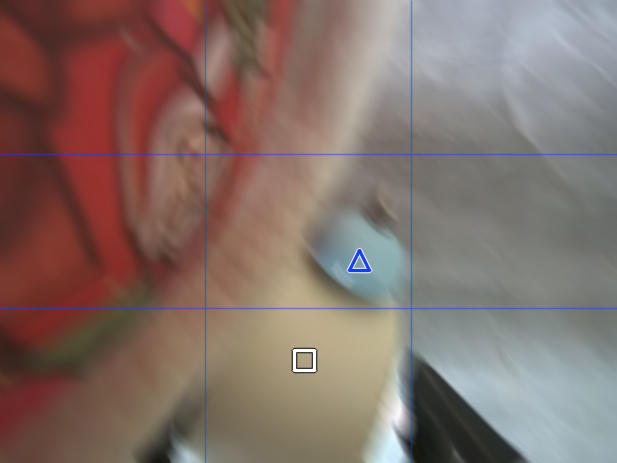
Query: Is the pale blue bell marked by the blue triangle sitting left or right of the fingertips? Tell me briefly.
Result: right
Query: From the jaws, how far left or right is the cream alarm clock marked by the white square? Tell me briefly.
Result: Around 0.003m to the right.
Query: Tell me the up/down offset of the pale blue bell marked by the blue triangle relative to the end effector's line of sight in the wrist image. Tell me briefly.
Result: Looks like 0.045m up.
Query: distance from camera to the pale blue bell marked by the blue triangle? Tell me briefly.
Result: Close to 0.079m.
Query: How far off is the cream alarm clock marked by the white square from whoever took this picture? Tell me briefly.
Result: Roughly 0.072m.
